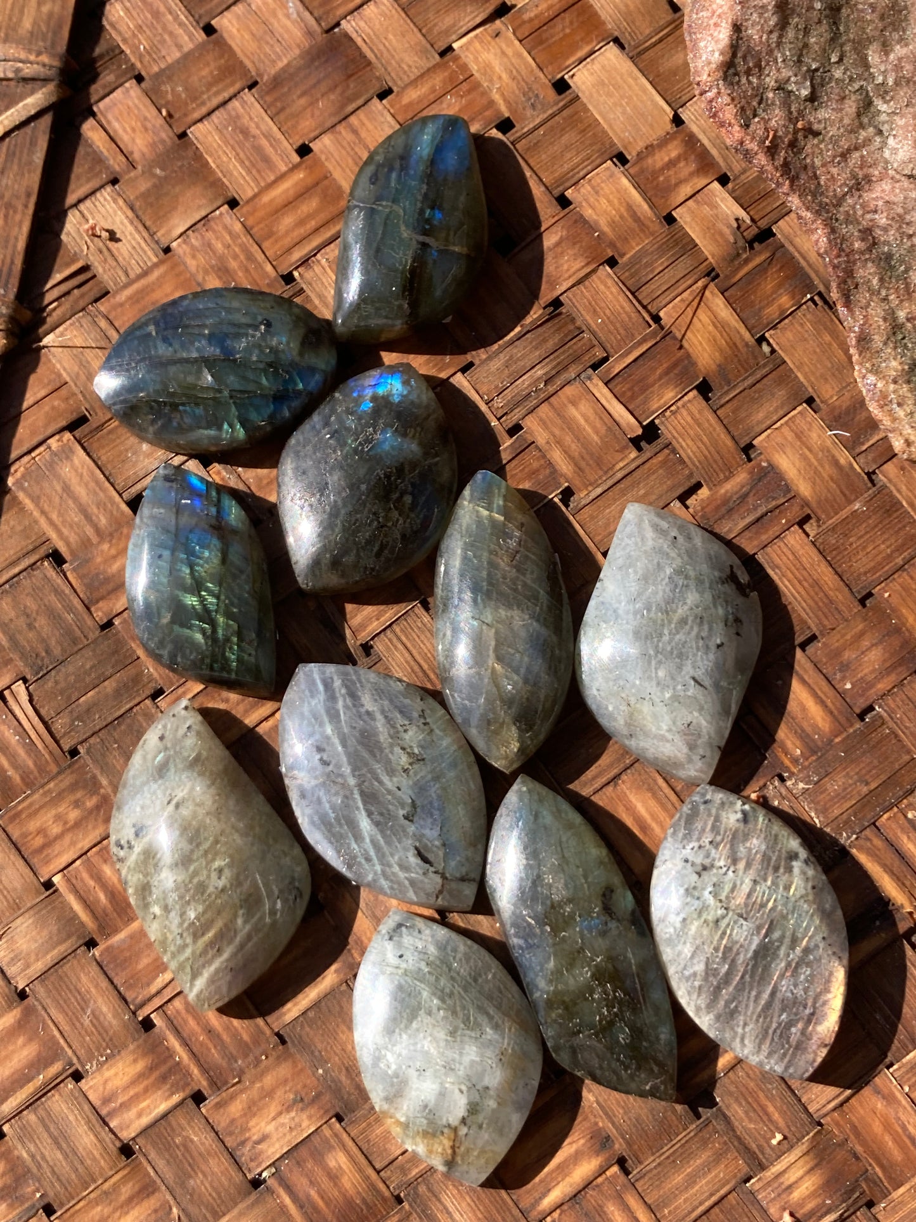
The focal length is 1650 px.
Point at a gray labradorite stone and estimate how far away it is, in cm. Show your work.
Position in the image: (579, 945)
Edges: (513, 786), (645, 1094)
Span in the image = √((645 − 513)² + (1094 − 786)²) = 335 px
True span ≈ 4.5 cm
Depth = focal length × true span ÷ span in the image = 1650 × 4.5 ÷ 335 = 22.2 cm
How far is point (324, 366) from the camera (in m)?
0.234
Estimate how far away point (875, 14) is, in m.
0.212
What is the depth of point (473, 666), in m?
0.224
